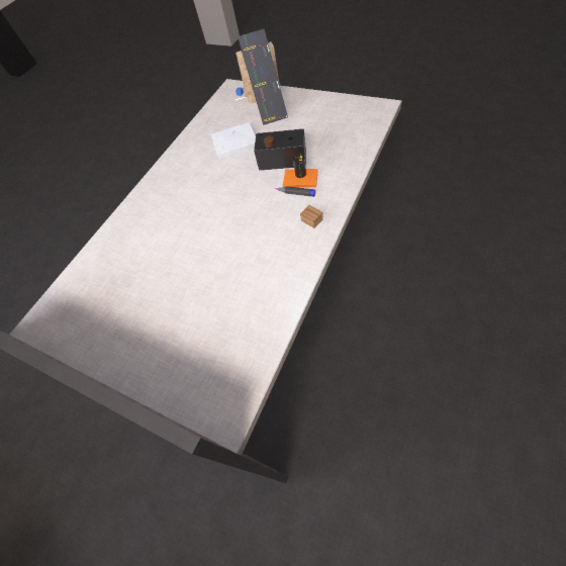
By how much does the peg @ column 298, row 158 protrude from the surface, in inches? 2.1 inches
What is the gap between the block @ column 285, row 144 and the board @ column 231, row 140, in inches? 1.4 inches
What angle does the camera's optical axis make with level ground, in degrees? 58 degrees
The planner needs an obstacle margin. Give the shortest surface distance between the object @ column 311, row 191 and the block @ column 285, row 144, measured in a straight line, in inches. 3.3 inches
